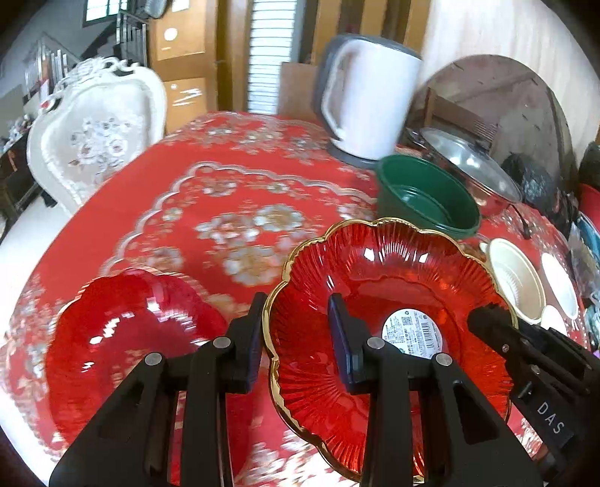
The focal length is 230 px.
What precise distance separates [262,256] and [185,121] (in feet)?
3.418

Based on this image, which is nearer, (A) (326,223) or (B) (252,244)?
(B) (252,244)

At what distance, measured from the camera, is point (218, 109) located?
0.874 meters

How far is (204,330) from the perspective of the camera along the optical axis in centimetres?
16.7

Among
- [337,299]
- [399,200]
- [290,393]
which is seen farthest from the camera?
[399,200]

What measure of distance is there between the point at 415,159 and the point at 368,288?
288 millimetres

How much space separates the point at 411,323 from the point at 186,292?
0.167 m

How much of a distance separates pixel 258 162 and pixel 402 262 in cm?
30.7

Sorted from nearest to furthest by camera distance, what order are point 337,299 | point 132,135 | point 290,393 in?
point 290,393 < point 337,299 < point 132,135

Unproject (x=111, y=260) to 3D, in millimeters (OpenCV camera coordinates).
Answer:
(-233, 20, 222)

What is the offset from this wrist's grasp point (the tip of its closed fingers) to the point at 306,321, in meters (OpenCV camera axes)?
(0.006, 0.008, -0.005)

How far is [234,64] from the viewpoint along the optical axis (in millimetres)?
751

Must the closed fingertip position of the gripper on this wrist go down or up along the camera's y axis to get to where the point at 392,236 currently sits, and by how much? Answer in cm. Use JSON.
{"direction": "up", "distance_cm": 4.1}

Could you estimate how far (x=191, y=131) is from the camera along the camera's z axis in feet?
1.537

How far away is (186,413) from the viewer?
0.149ft

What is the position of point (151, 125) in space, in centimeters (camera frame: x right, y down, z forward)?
(-46.8, -38.5, 56.4)

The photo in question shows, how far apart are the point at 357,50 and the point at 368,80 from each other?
0.056m

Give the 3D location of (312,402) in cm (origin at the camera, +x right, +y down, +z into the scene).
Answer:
(0.7, 7.4, 9.0)

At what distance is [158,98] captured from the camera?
20.43 inches

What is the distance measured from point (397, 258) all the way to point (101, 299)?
0.852 ft

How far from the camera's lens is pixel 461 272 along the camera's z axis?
14.4 centimetres

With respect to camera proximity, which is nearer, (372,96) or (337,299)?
(337,299)

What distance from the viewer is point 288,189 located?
0.337 m

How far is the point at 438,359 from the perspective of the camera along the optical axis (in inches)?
2.55

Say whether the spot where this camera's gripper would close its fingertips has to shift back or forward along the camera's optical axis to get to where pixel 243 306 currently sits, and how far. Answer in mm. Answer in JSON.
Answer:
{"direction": "forward", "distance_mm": 82}

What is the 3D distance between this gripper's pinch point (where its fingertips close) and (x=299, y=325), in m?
0.013

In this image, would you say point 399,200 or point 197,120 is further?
point 197,120
